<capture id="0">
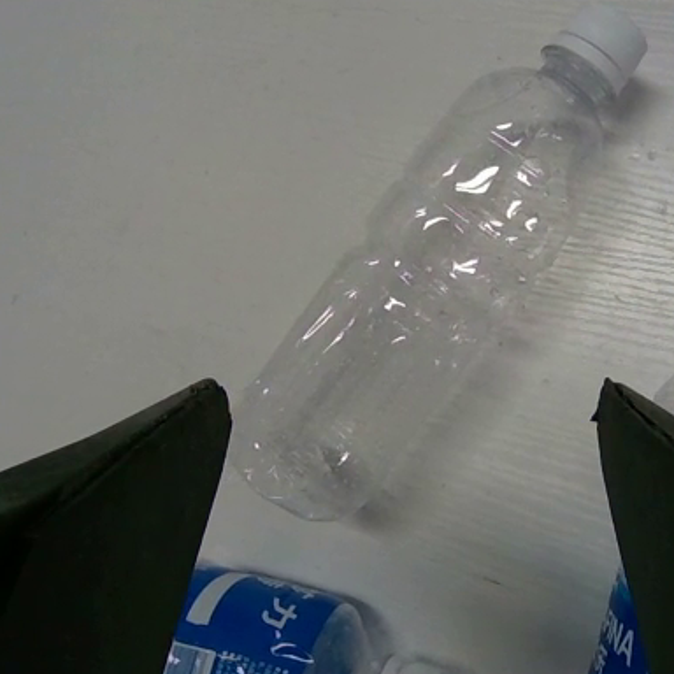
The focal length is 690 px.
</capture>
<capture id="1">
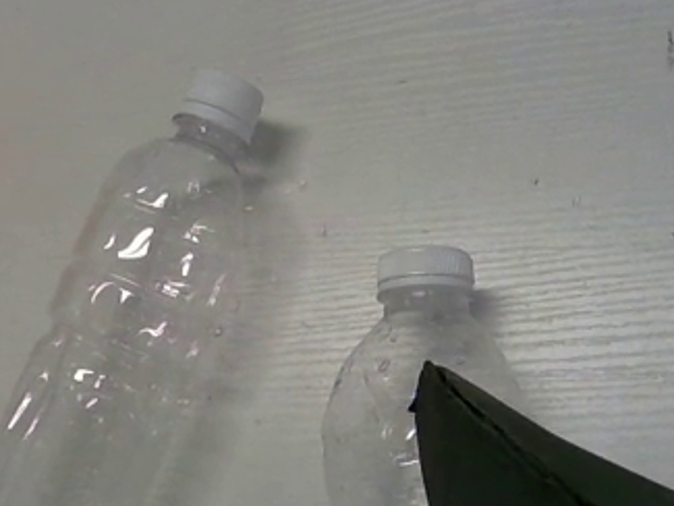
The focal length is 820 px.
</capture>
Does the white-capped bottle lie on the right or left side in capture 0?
Right

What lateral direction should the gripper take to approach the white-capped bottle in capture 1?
Left

